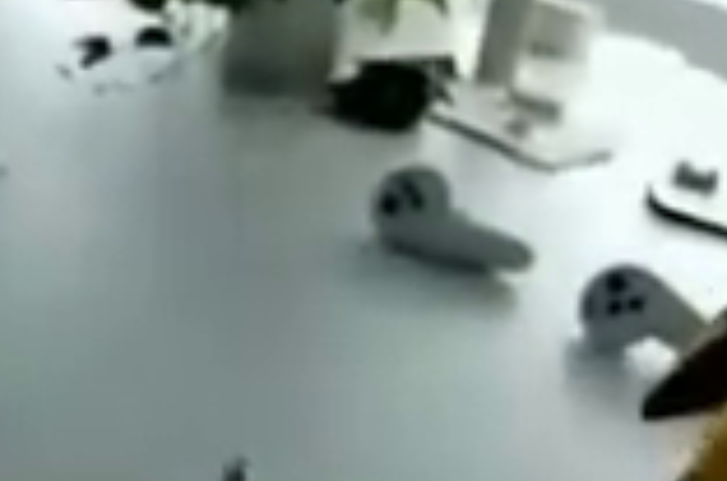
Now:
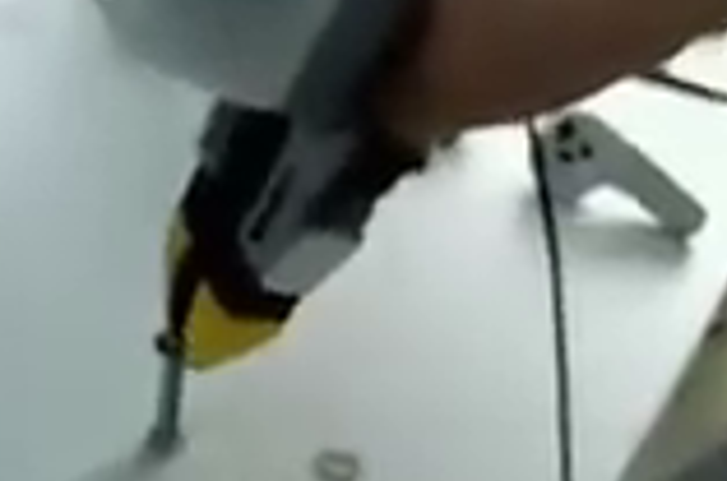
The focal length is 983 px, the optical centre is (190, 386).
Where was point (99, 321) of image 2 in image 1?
[152, 452]
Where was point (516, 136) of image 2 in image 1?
[569, 286]
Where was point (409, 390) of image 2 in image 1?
out of view
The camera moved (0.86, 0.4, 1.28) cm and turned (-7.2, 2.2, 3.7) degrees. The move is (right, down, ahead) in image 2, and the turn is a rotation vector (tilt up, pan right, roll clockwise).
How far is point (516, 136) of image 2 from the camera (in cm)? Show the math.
In image 1: (569, 286)
Lens distortion: too large to triangulate
Depth by eye ≈ 71.1 cm
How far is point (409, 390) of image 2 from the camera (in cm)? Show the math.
In image 1: out of view, so can't triangulate
Depth by eye ≈ 45.6 cm
